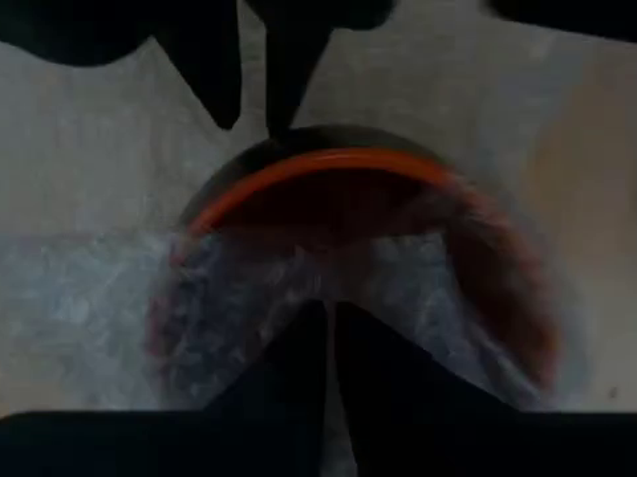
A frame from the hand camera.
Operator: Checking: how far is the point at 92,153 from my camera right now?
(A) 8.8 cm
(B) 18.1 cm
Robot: B
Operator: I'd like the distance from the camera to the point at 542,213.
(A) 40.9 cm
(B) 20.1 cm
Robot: B
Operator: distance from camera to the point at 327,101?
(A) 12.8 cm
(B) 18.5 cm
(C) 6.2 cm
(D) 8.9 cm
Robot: B
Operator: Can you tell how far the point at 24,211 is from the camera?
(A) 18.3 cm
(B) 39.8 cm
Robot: A
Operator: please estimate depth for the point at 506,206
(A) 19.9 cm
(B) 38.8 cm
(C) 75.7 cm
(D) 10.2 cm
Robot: A
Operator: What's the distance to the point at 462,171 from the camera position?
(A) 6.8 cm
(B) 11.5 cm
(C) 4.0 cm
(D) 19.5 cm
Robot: D
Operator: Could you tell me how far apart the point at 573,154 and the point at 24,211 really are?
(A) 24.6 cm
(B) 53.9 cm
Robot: A
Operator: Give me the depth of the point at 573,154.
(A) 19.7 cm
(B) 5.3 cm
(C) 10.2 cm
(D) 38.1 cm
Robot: A
